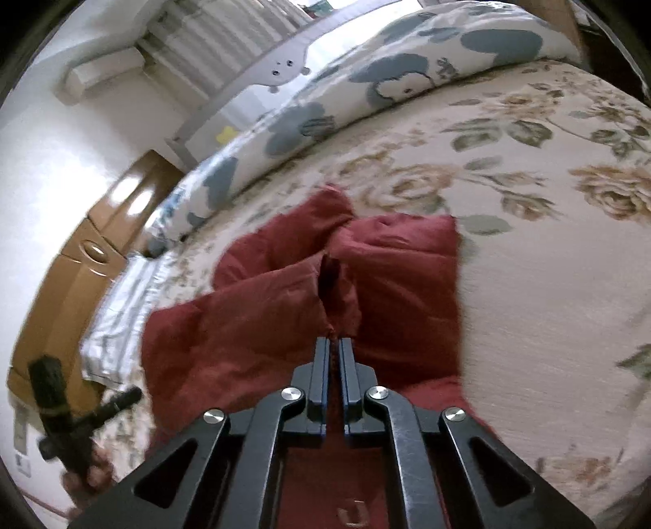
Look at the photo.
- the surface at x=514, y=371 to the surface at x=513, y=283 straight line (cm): 7.5
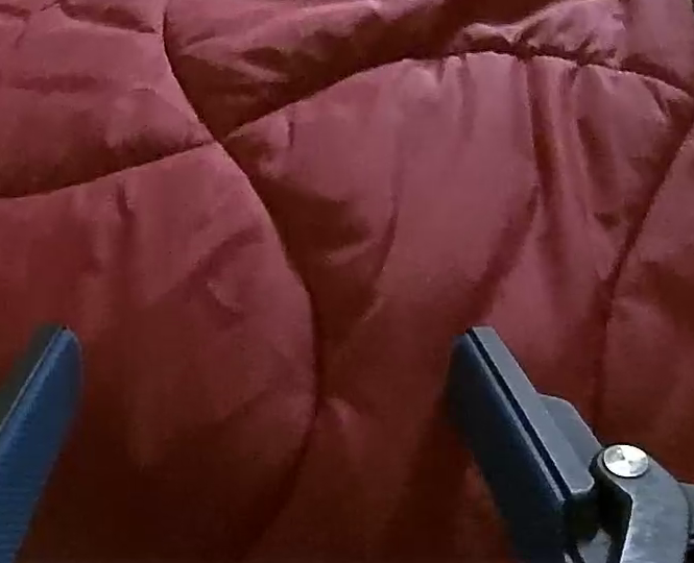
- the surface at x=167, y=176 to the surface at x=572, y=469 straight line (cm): 11.8
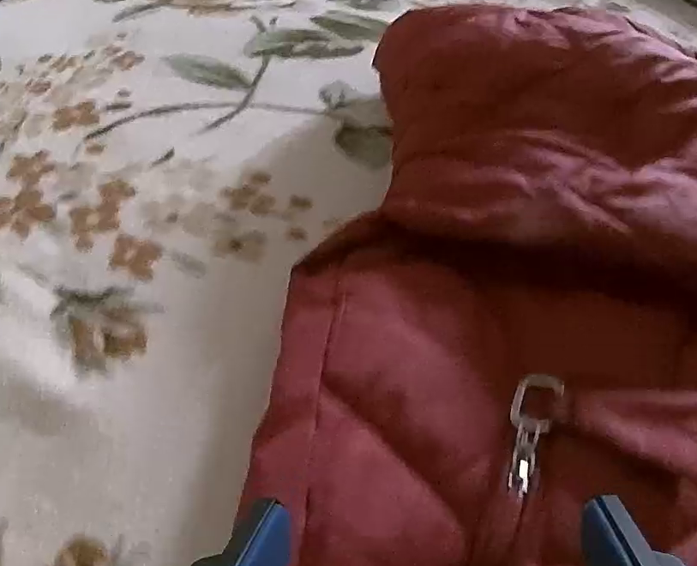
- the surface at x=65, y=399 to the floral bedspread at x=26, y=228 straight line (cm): 11.3
